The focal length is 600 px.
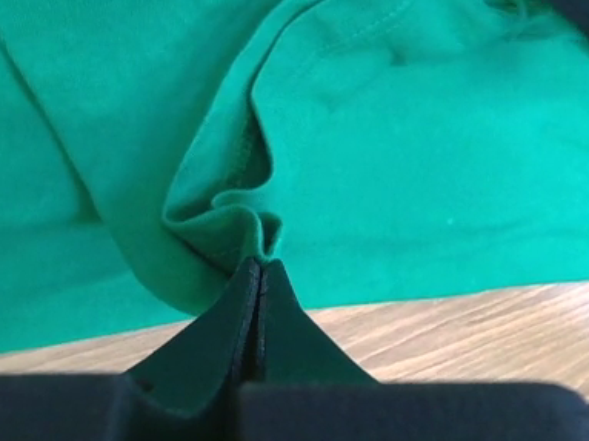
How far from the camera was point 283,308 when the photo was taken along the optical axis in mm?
108

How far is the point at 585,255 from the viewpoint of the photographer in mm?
350

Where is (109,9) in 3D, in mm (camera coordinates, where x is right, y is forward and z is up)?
(-49, 156, 56)

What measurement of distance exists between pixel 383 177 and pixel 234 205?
0.246ft

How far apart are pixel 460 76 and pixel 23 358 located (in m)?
0.193

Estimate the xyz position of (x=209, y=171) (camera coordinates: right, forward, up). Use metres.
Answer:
(-0.026, 0.184, 0.015)

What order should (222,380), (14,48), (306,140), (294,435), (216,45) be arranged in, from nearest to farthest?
(294,435) < (222,380) < (14,48) < (216,45) < (306,140)

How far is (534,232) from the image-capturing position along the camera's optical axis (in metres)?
0.314

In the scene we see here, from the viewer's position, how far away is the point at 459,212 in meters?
0.268

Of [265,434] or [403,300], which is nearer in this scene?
[265,434]

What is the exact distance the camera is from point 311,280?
235 millimetres

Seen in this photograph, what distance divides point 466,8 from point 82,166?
0.147m

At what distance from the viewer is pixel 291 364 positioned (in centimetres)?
8.3

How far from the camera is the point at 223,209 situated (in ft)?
0.599

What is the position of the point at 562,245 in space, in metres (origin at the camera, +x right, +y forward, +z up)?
(0.148, 0.333, -0.013)

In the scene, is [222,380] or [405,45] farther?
[405,45]

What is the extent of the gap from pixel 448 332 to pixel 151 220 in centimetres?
19.2

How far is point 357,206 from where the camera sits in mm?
233

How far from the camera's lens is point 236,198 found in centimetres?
18.8

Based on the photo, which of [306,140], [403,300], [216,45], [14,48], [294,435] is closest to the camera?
[294,435]

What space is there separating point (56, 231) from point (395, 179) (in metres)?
0.130

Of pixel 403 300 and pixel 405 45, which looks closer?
pixel 405 45

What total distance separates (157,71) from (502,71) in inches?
6.16
